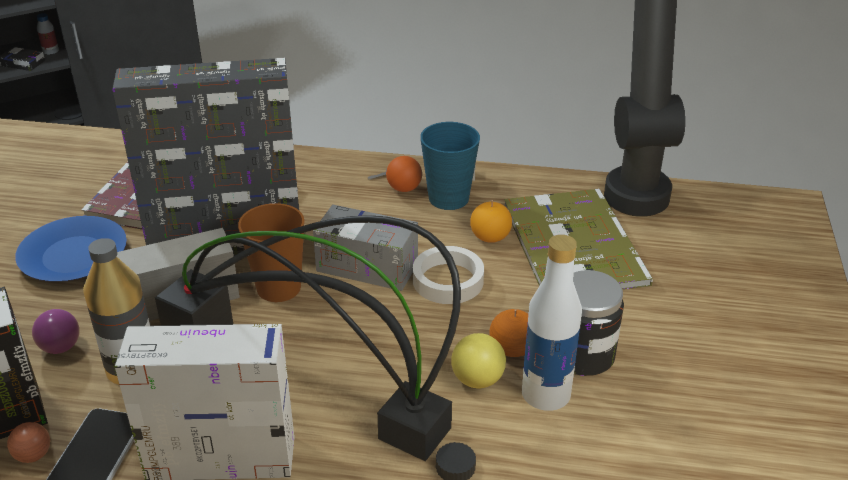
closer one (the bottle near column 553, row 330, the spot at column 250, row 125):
bottle near column 553, row 330
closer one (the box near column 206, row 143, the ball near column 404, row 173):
box
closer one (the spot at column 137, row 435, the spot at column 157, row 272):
spot at column 137, row 435
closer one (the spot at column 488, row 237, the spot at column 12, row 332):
spot at column 12, row 332
